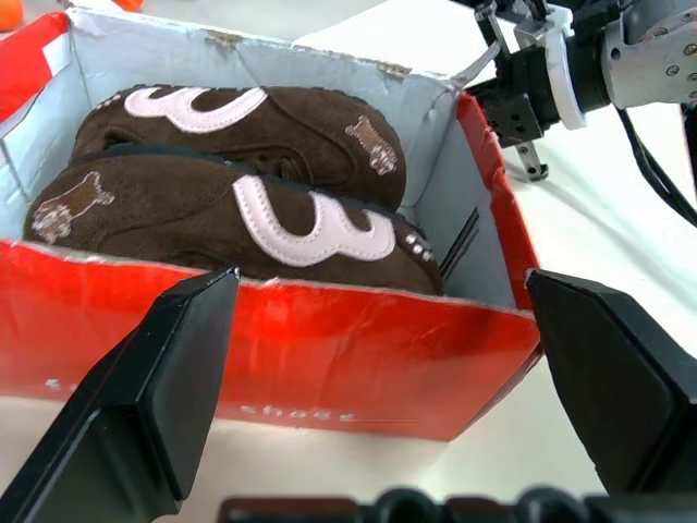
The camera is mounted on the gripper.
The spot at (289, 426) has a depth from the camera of 0.158 m.
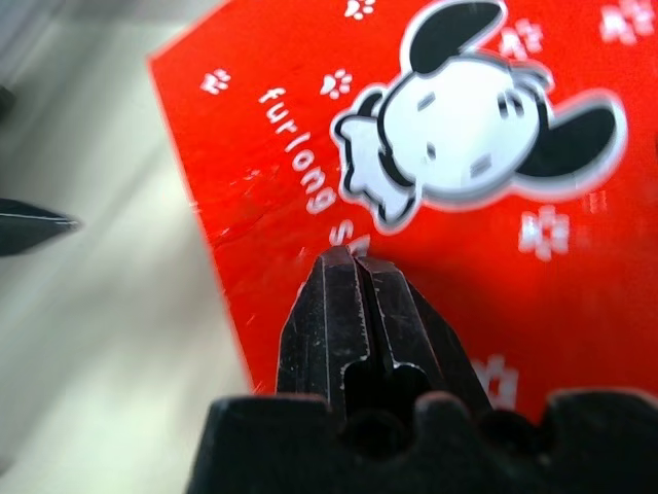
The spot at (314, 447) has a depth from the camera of 0.050 m.
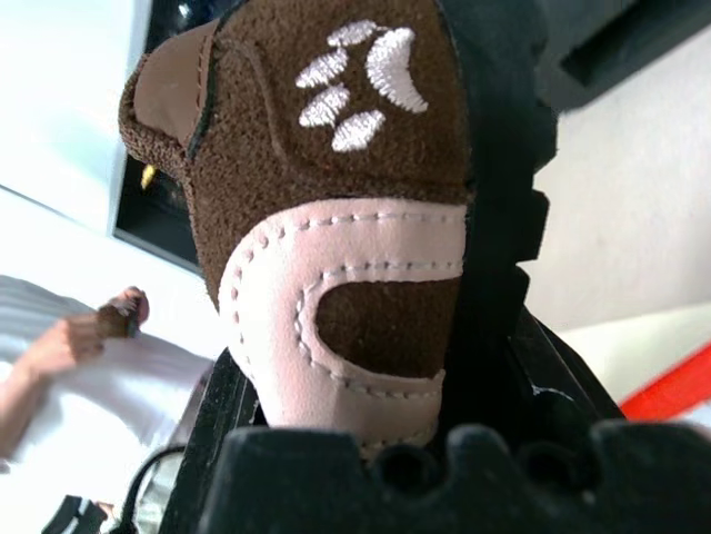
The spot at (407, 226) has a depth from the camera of 0.057 m.
